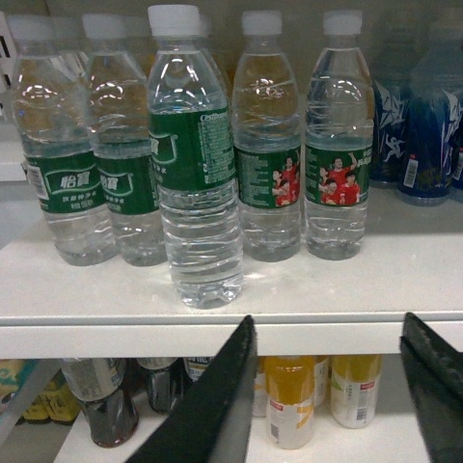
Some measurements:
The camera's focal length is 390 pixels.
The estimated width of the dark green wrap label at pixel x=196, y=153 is 5.5 cm.
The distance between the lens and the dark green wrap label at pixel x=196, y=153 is 26.2 cm.
